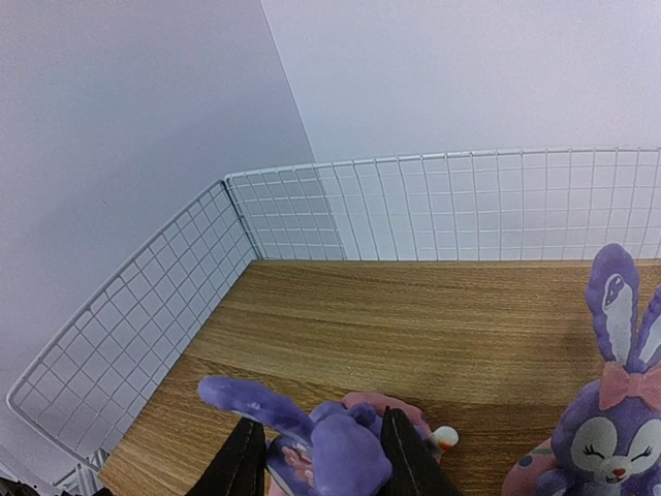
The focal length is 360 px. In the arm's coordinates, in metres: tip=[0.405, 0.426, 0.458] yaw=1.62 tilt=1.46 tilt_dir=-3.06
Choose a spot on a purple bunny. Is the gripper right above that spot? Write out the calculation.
Purple bunny: at (336, 443)
Where the gripper would land: (320, 429)
Offset right in the picture ≈ 0.007 m
Offset up in the picture ≈ -0.011 m
Picture right, in the arm's axes = (cos(yaw), sin(yaw)) = (cos(1.62), sin(1.62)) = (-0.049, 0.999)
Picture up, in the arm's axes = (-sin(yaw), cos(yaw)) = (-0.999, -0.049)
Move = offset right · picture right + offset up · picture up = 0.007 · (-0.049, 0.999) + (-0.011) · (-0.999, -0.049) = (0.011, 0.008) m
Target = tip + move = (0.405, 0.426) + (0.011, 0.008) = (0.416, 0.434) m
Distance to move = √(0.011² + 0.008²) = 0.014 m
Lined up (within 0.02 m)? 0.014 < 0.02, so yes
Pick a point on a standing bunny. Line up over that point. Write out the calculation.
Standing bunny: at (604, 439)
Where the gripper would land: (320, 429)
Offset right in the picture ≈ 0.076 m
Offset up in the picture ≈ -0.026 m
Picture right, in the arm's axes = (cos(yaw), sin(yaw)) = (cos(1.62), sin(1.62)) = (-0.049, 0.999)
Picture up, in the arm's axes = (-sin(yaw), cos(yaw)) = (-0.999, -0.049)
Move = offset right · picture right + offset up · picture up = 0.076 · (-0.049, 0.999) + (-0.026) · (-0.999, -0.049) = (0.022, 0.077) m
Target = tip + move = (0.405, 0.426) + (0.022, 0.077) = (0.427, 0.503) m
Distance to move = √(0.022² + 0.077²) = 0.080 m
Lined up before the move (within 0.02 m)? 0.080 ≥ 0.02, so no
